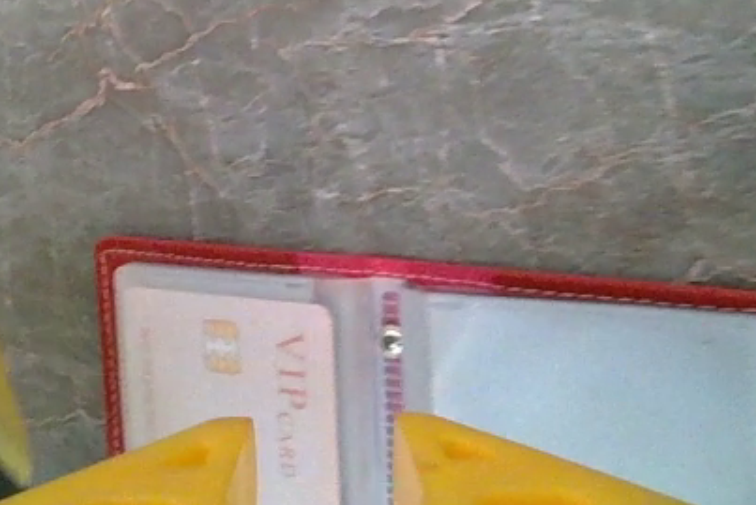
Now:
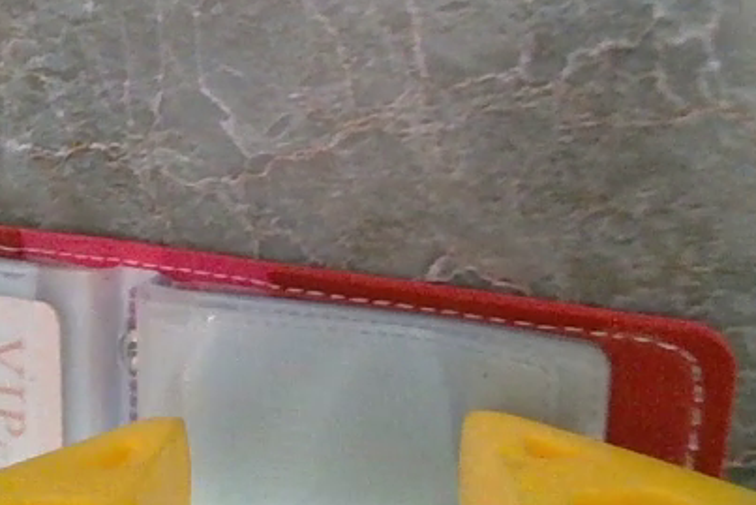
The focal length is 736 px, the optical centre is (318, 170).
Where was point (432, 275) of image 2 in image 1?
[692, 276]
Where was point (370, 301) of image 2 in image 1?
[639, 300]
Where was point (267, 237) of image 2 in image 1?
[544, 253]
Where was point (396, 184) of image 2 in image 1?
[656, 204]
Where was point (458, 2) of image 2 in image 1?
[700, 56]
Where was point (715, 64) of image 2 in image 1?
out of view
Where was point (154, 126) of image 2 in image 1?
[442, 172]
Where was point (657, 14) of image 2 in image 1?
out of view
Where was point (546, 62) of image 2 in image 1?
out of view
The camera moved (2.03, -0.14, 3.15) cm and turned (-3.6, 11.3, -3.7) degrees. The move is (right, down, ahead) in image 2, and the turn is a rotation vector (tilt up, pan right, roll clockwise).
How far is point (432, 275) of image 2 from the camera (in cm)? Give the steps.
In image 1: (692, 276)
Lens distortion: small
Corrected for the turn = (692, 276) rotated by (3.6, -11.3, 3.7) degrees = (517, 241)
Parallax in x = 517 - 432 = 85 px
Pixels from centre = 517 - 318 = 199 px
Depth = (focal length * move right - pixels from centre * move ahead) / parallax = (736 * 2.03 - 199 * 3.15) / 85 = (1494.08 - 626.85) / 85 = 867.23 / 85 = 10.2 cm
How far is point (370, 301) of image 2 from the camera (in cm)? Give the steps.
In image 1: (639, 300)
Lens distortion: small
Corrected for the turn = (639, 300) rotated by (3.6, -11.3, 3.7) degrees = (469, 261)
Parallax in x = 469 - 370 = 99 px
Pixels from centre = 469 - 318 = 151 px
Depth = (focal length * move right - pixels from centre * move ahead) / parallax = (736 * 2.03 - 151 * 3.15) / 99 = (1494.08 - 475.65) / 99 = 1018.43 / 99 = 10.3 cm
